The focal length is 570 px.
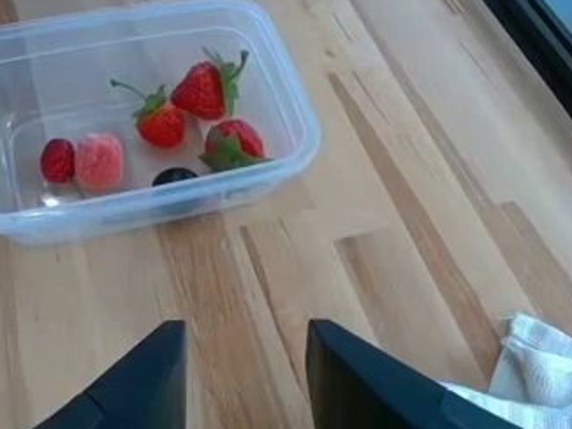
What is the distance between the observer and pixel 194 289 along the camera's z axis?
0.937 ft

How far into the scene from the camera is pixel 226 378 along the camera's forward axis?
26.6cm

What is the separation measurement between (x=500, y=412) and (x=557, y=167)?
179mm

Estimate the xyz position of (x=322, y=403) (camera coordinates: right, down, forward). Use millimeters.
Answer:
(6, 31, 94)

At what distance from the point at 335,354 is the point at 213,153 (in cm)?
24.8

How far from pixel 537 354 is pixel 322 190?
0.135m

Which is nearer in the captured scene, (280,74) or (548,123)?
(280,74)

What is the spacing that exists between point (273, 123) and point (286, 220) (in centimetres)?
5.6

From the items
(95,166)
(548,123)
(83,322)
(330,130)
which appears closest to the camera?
(83,322)

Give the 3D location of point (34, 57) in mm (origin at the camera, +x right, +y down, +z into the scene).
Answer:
(-137, -86, 298)

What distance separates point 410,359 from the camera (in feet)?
0.959

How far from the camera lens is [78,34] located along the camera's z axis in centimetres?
30.3

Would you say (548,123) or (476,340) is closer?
(476,340)

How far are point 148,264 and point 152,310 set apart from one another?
2.5 centimetres

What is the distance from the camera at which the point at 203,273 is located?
0.291m

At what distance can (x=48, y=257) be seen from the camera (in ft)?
0.907

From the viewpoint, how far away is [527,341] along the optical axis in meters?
0.300

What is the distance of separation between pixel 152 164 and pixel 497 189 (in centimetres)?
20.3

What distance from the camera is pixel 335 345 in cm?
9.2

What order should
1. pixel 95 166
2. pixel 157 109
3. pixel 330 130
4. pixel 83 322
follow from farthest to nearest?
pixel 330 130
pixel 157 109
pixel 95 166
pixel 83 322

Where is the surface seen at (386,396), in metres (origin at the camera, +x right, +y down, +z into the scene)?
(0.012, 0.023, 0.074)

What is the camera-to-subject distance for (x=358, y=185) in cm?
34.1

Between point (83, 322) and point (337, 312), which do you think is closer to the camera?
point (83, 322)
